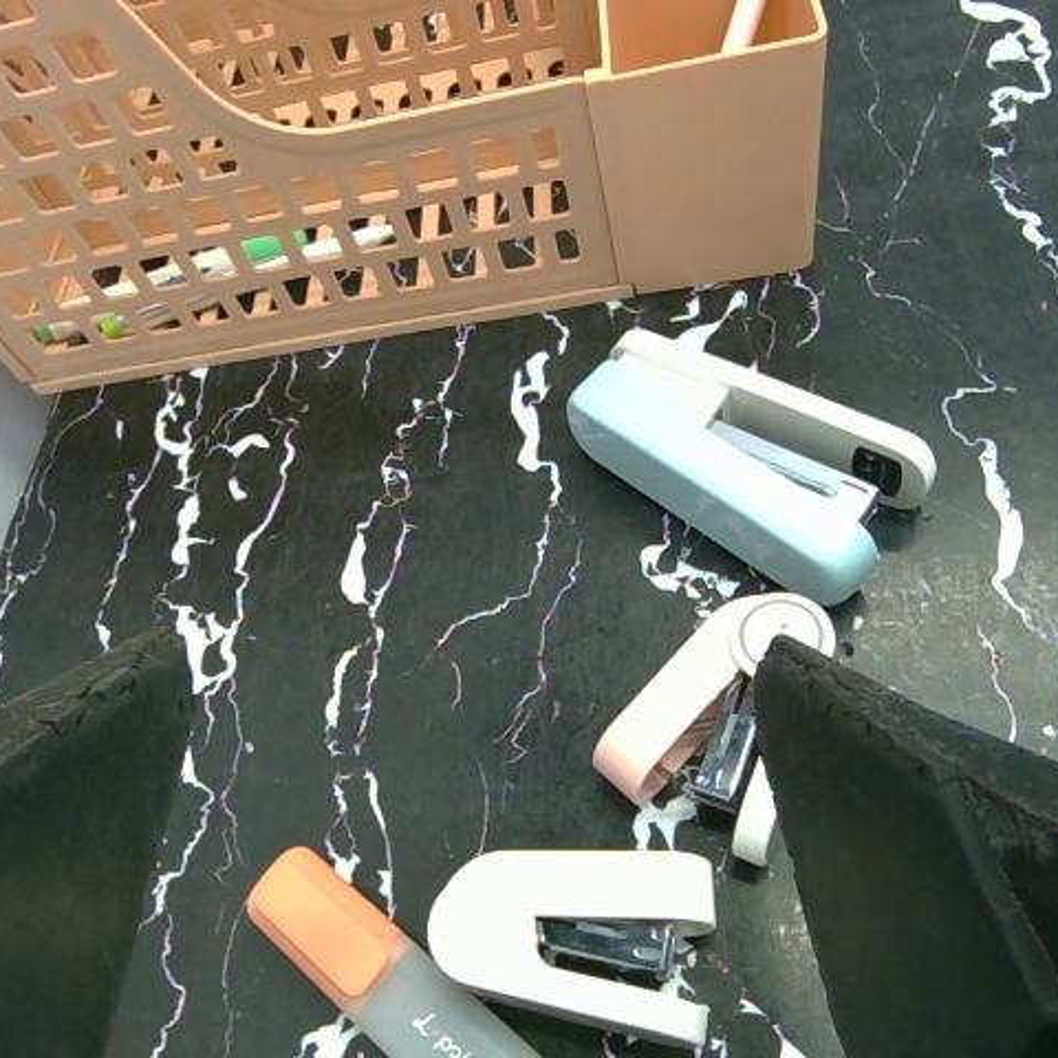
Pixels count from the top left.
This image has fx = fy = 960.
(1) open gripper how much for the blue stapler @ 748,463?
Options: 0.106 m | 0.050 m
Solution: 0.050 m
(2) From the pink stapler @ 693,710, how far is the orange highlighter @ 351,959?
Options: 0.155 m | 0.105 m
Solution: 0.105 m
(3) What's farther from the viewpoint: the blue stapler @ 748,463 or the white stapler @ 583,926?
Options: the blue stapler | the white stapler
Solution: the blue stapler
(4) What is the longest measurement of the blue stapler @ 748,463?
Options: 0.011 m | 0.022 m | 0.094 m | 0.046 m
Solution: 0.094 m
